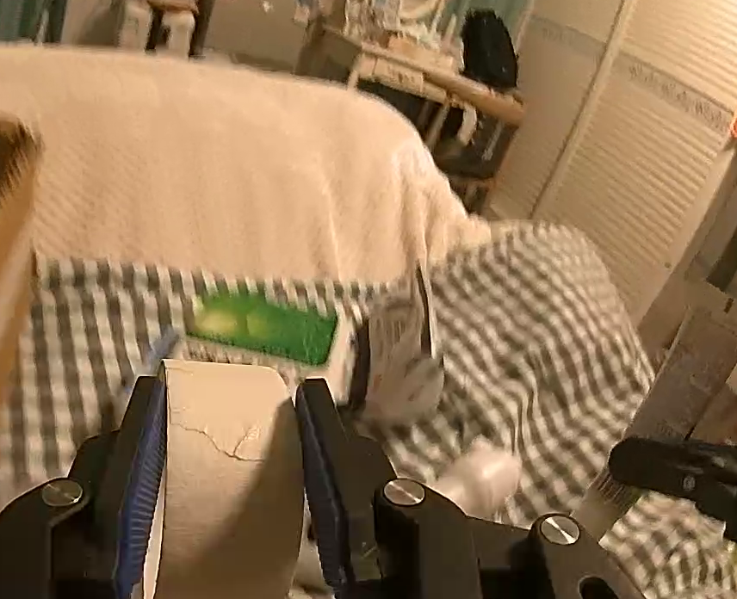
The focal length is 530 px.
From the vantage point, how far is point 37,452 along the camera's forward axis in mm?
244

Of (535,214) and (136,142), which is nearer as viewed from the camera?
(136,142)

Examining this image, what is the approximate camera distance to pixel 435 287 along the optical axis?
49.4cm

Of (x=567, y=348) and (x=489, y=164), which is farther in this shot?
(x=489, y=164)

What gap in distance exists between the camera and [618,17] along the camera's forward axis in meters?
2.103

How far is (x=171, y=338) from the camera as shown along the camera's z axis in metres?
0.343

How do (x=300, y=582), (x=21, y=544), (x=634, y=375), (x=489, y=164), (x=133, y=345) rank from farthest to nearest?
1. (x=489, y=164)
2. (x=634, y=375)
3. (x=133, y=345)
4. (x=300, y=582)
5. (x=21, y=544)

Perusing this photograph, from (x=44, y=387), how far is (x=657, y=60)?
2536 mm

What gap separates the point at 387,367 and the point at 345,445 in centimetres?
28.8

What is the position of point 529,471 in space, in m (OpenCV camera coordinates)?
(0.126, 0.126, 0.372)

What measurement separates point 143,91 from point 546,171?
7.968 ft

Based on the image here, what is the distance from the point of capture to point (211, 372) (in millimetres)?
114

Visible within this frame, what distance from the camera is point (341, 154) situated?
0.626 m

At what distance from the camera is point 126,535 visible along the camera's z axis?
2.72 inches

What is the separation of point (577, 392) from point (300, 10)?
1.897 metres

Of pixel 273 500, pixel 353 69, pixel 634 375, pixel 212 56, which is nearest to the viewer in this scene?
pixel 273 500

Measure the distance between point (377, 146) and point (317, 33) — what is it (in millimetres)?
1814

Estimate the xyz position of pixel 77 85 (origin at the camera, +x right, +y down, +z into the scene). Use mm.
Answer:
(-288, -220, 449)

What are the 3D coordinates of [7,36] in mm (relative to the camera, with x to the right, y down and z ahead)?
(-1438, -1101, 1620)

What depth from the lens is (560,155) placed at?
2.505 m

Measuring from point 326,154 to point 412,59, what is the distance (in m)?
1.853

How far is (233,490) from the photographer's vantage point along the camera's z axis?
100mm

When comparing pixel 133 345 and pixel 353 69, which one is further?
pixel 353 69
